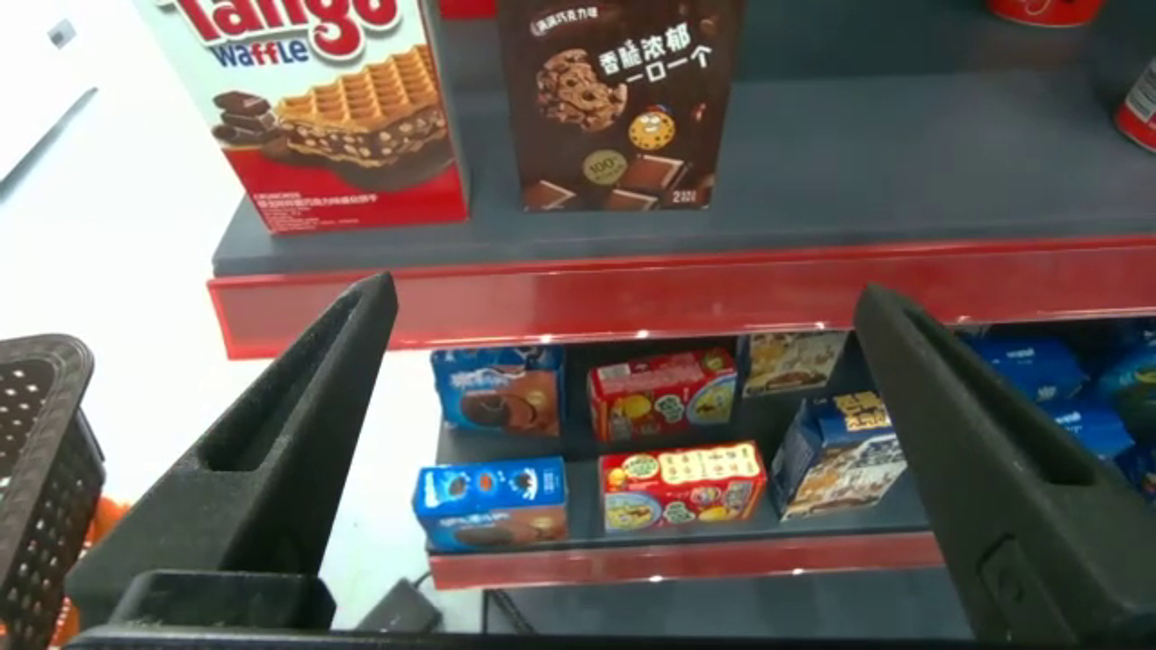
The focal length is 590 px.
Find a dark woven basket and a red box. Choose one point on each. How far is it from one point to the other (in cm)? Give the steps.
Dark woven basket: pixel (49, 452), depth ≈ 29.8 cm
Red box: pixel (660, 394), depth ≈ 62.4 cm
Difference across the image ≈ 35.9 cm
Depth difference = 62.4 − 29.8 = 32.6 cm
Total distance = √(difference across the image² + depth difference²) = √(35.9² + 32.6²) = 48.5 cm
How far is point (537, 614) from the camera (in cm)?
90.3
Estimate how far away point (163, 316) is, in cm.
164.8
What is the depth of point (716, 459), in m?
0.565
